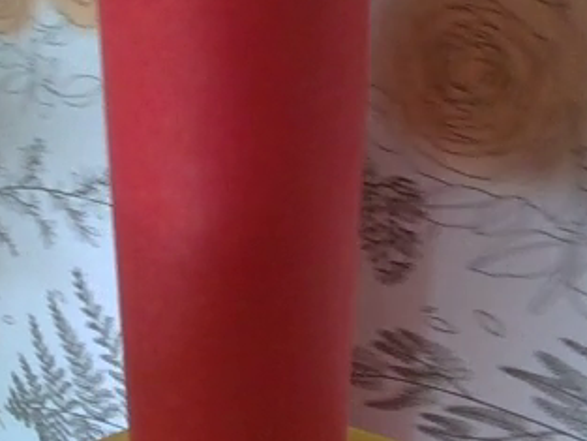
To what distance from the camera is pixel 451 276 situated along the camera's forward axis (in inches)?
5.59

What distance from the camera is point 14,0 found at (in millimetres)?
200

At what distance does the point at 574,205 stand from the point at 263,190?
3.65 inches

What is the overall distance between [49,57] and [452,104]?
0.119m

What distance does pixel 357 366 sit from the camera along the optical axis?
6.41 inches

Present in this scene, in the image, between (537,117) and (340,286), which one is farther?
(537,117)

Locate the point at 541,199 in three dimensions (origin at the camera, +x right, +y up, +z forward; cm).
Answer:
(4.1, 0.4, 12.7)

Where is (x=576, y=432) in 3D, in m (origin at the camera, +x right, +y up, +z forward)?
(0.050, -0.037, 0.136)

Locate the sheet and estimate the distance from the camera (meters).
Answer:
(240, 288), 0.047 meters

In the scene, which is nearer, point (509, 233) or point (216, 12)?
point (216, 12)

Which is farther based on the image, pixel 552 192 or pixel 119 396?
pixel 119 396

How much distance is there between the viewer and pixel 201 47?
0.135 ft

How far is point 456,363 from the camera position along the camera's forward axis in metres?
0.147

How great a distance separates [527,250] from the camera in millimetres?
131

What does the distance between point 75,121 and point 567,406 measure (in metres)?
0.139

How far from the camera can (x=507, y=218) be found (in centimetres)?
13.2

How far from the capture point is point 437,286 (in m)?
0.144
